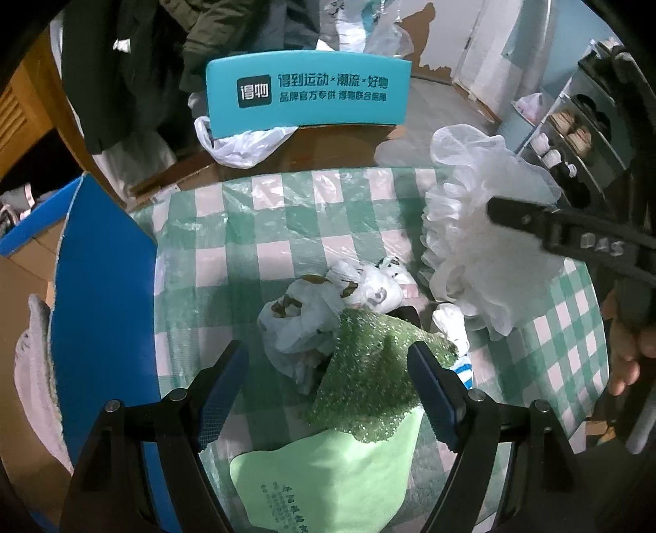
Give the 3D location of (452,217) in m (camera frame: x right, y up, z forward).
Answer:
(0.092, 0.043, 0.165)

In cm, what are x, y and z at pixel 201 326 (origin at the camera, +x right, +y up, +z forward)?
(-9.7, -3.9, 17.6)

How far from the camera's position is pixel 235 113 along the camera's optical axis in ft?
1.00

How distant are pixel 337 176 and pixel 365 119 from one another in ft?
0.75

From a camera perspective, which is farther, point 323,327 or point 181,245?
point 181,245

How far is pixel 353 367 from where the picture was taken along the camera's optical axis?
0.14 m

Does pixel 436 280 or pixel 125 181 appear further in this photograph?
pixel 125 181

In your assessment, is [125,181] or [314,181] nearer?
[314,181]

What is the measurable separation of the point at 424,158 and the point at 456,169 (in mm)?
799

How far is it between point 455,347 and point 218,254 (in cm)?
19.3

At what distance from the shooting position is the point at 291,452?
0.507ft

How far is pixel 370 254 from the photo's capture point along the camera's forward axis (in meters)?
0.23

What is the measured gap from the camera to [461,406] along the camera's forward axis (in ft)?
0.21

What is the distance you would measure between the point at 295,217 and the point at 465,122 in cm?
131.9

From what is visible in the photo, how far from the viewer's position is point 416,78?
1.14 meters

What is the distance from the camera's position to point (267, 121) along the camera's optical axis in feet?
1.09

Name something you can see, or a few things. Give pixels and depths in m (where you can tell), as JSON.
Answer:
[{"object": "green checked tablecloth", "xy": [287, 213], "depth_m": 0.225}, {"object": "blue-edged cardboard box", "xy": [102, 294]}, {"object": "glittery green scouring cloth", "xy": [369, 381], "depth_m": 0.143}, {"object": "white mesh bath pouf", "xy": [483, 246]}, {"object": "shoe rack", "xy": [582, 135]}, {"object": "pale green cloth", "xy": [328, 480], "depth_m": 0.148}]

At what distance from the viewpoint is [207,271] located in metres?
0.19
